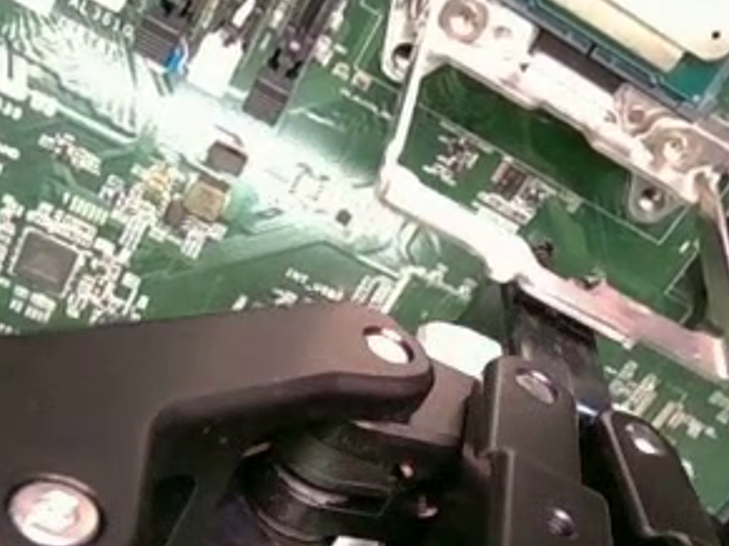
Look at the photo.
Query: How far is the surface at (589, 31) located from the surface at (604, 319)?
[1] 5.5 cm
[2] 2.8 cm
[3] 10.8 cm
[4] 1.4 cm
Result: [1] 5.5 cm
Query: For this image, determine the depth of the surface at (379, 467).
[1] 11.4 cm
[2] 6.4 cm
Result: [1] 11.4 cm
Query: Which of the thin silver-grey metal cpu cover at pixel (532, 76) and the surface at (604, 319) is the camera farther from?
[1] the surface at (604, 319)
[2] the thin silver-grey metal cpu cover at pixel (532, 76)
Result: [2] the thin silver-grey metal cpu cover at pixel (532, 76)
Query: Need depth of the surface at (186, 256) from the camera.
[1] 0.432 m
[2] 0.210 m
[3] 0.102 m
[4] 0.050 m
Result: [2] 0.210 m
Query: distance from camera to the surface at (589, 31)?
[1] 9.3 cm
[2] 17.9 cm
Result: [2] 17.9 cm
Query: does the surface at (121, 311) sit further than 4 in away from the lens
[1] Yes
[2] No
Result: [1] Yes
